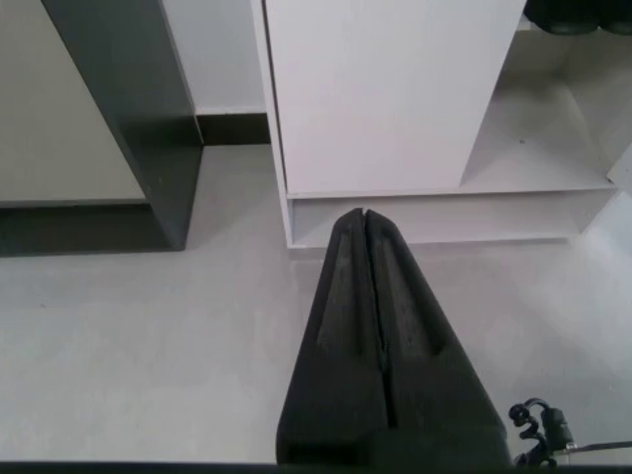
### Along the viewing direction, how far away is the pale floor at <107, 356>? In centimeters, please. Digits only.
62

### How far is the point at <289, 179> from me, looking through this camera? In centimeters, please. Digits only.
57

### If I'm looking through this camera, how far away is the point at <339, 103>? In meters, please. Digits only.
0.47

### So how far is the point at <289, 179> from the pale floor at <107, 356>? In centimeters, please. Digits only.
36

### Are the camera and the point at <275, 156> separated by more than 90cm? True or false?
False

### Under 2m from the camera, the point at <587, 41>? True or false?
True

